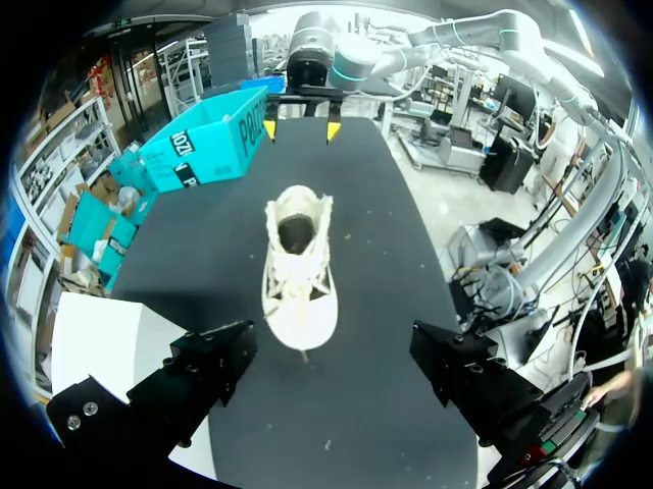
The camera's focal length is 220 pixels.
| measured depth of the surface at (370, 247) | 36.1 cm |
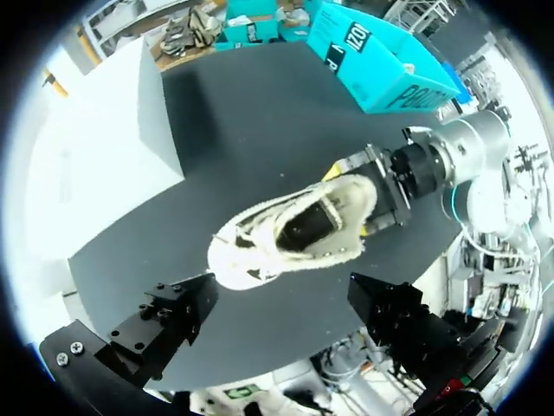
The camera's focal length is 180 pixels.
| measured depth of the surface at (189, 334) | 6.1 cm |
